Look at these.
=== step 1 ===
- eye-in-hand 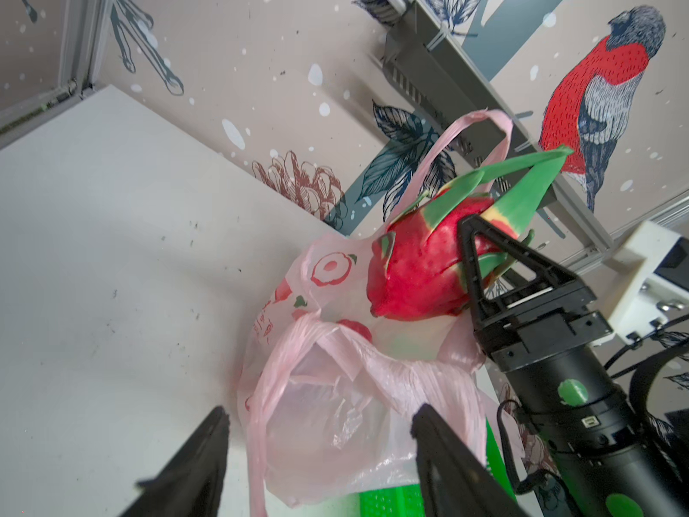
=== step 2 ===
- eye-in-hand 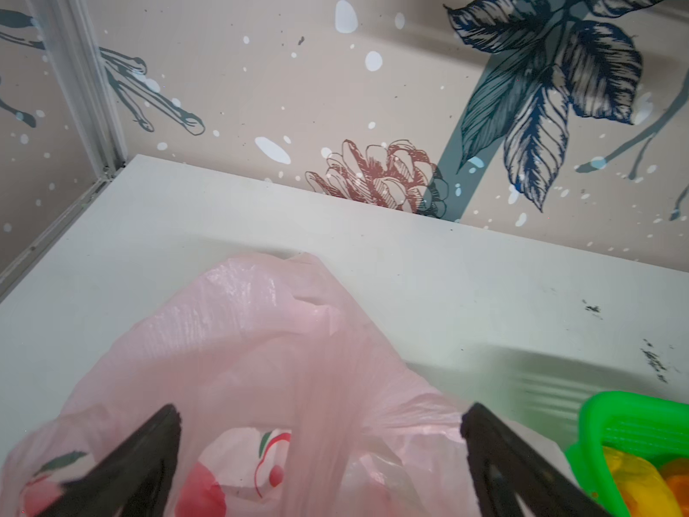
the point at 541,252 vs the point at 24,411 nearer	point at 24,411
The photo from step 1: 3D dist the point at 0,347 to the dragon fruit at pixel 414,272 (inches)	14.7
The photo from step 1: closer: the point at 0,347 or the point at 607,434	point at 607,434
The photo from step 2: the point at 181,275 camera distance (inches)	13.5
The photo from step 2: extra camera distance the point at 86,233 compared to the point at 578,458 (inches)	3.6
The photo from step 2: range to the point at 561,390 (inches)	15.3
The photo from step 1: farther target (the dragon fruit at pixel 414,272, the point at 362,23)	point at 362,23
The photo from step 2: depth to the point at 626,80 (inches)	16.9
